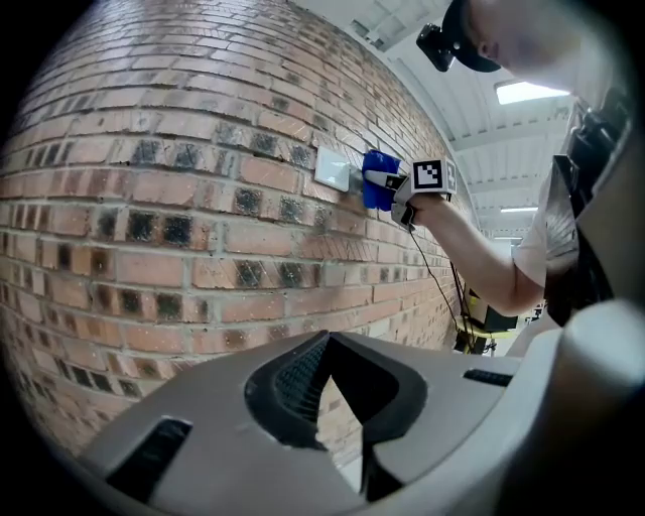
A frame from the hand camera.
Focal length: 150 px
Is the spot at pixel column 223, row 180 farther from the camera than the spot at pixel column 305, row 247, or is it the other way around?
=> the spot at pixel column 305, row 247
180mm: is the bunched blue cloth farther than that from the camera? True or false?
=> true
What's the depth of the spot at pixel column 320, row 344 in this frame?
=> Its depth is about 90mm.
